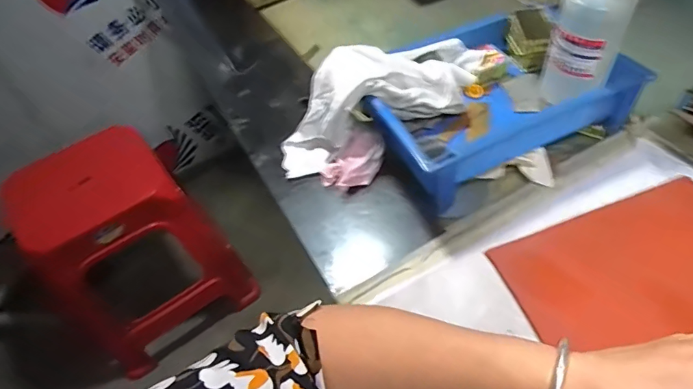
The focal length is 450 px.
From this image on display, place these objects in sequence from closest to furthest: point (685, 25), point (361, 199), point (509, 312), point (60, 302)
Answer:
point (509, 312) < point (361, 199) < point (685, 25) < point (60, 302)

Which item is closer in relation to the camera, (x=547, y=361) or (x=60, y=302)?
(x=547, y=361)

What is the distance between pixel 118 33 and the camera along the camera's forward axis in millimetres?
1336

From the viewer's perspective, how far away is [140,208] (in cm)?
102.0

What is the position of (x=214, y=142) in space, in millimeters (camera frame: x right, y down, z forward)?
(-483, -193, 1732)

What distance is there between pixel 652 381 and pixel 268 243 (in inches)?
73.90

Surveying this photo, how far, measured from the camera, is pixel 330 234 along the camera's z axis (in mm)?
527

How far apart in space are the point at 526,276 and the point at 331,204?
238 mm

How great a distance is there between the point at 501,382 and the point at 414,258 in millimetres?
239

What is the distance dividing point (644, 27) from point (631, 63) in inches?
18.01

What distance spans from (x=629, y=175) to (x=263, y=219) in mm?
1595

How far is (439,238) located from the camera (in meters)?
0.49

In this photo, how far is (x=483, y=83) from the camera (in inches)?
23.32

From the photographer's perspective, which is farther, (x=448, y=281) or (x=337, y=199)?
(x=337, y=199)

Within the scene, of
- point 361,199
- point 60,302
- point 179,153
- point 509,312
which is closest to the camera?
point 509,312

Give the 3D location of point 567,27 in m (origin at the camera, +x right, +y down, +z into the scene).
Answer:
(0.244, -0.186, 0.480)

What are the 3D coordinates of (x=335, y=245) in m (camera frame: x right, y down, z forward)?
(-0.011, 0.057, 0.514)

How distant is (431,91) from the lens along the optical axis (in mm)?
547

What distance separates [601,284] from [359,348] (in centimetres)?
27.7

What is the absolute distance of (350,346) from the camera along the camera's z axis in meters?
0.29

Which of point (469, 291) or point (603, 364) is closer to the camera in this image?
point (603, 364)

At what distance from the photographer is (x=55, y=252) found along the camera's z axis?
0.99 meters

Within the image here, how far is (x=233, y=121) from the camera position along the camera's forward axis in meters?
0.69
